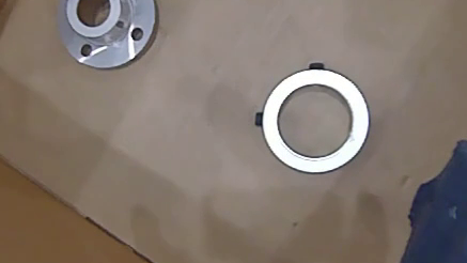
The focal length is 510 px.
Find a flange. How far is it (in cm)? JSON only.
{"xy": [107, 13], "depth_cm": 27.6}
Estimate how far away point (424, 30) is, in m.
0.244
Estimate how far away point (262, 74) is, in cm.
26.3
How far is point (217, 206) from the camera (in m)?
0.270
